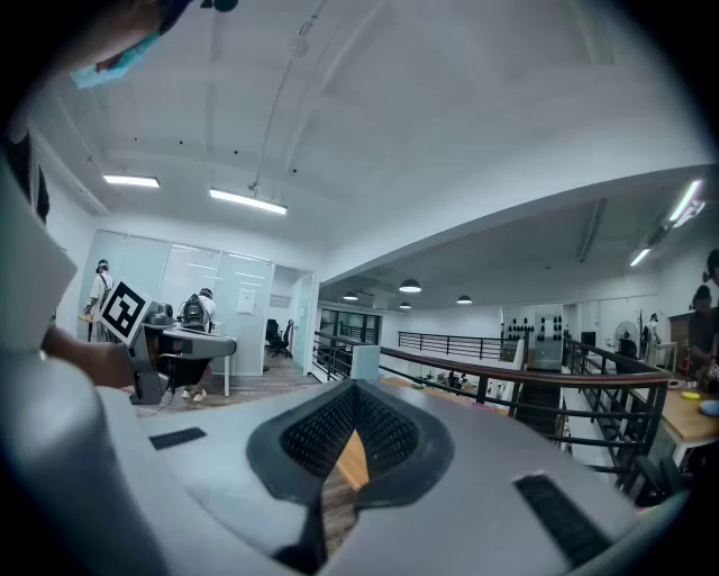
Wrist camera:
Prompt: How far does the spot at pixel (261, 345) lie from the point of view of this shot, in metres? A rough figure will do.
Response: About 3.05 metres.

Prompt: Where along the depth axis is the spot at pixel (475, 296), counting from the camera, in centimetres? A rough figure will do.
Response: About 567 centimetres.

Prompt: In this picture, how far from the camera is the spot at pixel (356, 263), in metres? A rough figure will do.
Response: About 2.66 metres.

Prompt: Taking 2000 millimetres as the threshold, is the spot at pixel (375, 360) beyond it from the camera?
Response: Nope.

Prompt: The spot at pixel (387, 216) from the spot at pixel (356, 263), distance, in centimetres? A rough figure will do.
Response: About 86 centimetres.

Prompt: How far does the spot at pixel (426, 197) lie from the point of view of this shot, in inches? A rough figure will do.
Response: About 64 inches.

